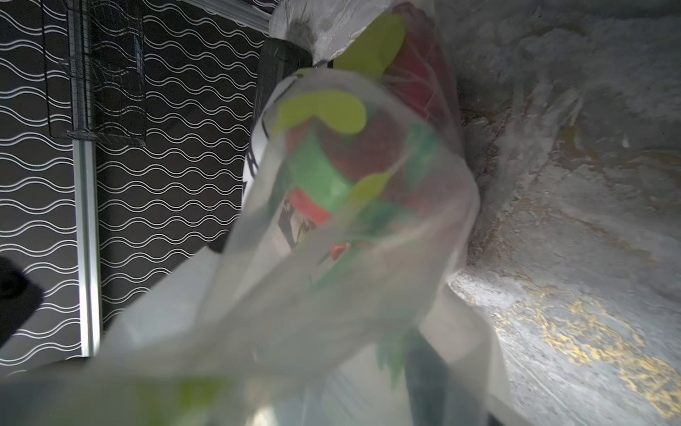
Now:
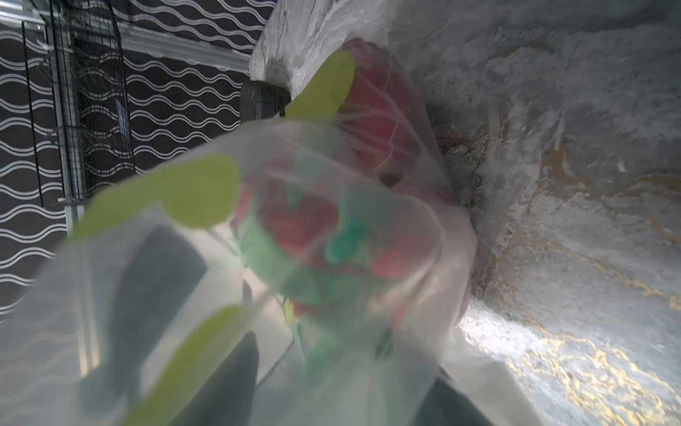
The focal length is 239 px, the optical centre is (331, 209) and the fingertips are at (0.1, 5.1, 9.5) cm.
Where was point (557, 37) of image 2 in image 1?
[589, 21]
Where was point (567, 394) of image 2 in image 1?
[543, 337]
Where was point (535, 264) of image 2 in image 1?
[534, 227]
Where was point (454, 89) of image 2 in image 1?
[484, 64]
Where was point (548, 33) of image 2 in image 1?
[583, 17]
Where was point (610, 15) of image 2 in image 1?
[640, 6]
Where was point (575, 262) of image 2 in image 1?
[570, 225]
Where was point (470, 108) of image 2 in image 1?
[498, 82]
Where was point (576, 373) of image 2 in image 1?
[554, 319]
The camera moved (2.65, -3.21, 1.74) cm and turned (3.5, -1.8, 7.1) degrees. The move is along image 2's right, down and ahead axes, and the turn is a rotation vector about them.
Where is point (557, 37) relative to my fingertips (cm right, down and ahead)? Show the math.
Match in image 1: (589, 21)
Lens distortion: small
Without the rotation = (589, 21) rotated by (-3.5, 1.8, -7.1) degrees = (568, 8)
Parallax in y = 8 − 37 = -29 px
Pixels from centre = 8 − 209 = -201 px
Depth = (focal length × move down − pixels from centre × move ahead) ÷ parallax = (239 × (-3.21) − (-201) × 1.74) ÷ (-29) = (-767.19 − (-349.74)) ÷ (-29) = -417.45 ÷ (-29) = 14.4 cm
Right of the camera ≈ 13.7 cm
Down from the camera ≈ -9.7 cm
Offset = (right, down, depth) − fingertips = (13.7, -9.7, 14.4) − (0.1, 5.1, 9.5) = (13.6, -14.8, 4.9) cm
Between the fingers? no
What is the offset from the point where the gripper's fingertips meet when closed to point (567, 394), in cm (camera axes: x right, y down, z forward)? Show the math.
Match in image 1: (543, 337)
Lens distortion: small
Without the rotation = (543, 337) rotated by (-3.5, 1.8, -7.1) degrees = (580, 331)
Parallax in y = 331 − 394 = -63 px
Pixels from centre = 331 − 209 = 122 px
Depth = (focal length × move down − pixels from centre × move ahead) ÷ parallax = (239 × (-3.21) − 122 × 1.74) ÷ (-63) = (-767.19 − 212.28) ÷ (-63) = -979.47 ÷ (-63) = 15.5 cm
Right of the camera ≈ 15.3 cm
Down from the camera ≈ 11.2 cm
Offset = (right, down, depth) − fingertips = (15.3, 11.2, 15.5) − (0.1, 5.1, 9.5) = (15.2, 6.1, 6.0) cm
Between the fingers? no
